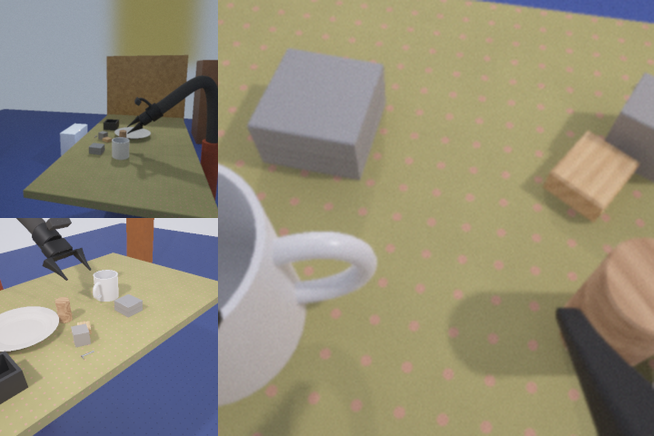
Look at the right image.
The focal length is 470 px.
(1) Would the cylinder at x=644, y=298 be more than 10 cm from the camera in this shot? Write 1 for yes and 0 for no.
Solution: 1
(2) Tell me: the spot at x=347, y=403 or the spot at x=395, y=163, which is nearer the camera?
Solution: The spot at x=347, y=403.
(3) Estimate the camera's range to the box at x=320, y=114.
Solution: Around 24.8 cm.
